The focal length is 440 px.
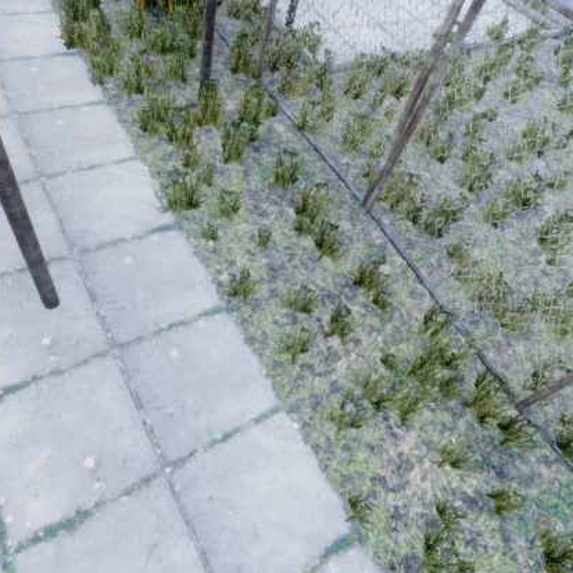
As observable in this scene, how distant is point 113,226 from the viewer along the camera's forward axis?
4086mm

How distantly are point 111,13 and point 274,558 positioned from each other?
684 cm

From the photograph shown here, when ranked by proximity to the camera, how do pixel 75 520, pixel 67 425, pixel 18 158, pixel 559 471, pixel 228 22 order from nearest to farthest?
pixel 75 520 → pixel 67 425 → pixel 559 471 → pixel 18 158 → pixel 228 22

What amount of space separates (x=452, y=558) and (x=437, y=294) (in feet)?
7.37

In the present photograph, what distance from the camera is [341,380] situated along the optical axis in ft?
12.3

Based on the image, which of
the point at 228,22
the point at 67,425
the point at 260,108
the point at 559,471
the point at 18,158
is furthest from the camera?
the point at 228,22

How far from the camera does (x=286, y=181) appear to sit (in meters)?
4.68

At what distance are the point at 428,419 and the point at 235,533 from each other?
1.78 m

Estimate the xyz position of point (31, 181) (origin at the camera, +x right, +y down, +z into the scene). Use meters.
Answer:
(-2.45, -1.01, 4.16)

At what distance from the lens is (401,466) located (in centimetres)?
347

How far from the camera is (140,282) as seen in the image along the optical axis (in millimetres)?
3830

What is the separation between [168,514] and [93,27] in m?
5.55

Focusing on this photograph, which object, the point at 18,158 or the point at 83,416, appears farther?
the point at 18,158

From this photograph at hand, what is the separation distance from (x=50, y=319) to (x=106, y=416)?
0.93 metres

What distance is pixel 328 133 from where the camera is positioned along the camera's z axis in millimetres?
5094

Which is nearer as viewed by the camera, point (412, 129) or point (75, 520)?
point (75, 520)

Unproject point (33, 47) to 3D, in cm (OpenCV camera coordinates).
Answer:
(-309, -292, 527)

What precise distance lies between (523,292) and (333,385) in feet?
8.26

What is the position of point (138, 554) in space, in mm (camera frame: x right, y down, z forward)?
(-928, 1665, 2774)

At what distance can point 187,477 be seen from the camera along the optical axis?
3.08 meters

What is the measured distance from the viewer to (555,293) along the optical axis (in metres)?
4.50

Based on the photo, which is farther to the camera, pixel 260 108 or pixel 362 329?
pixel 260 108

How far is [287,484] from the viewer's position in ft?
10.5
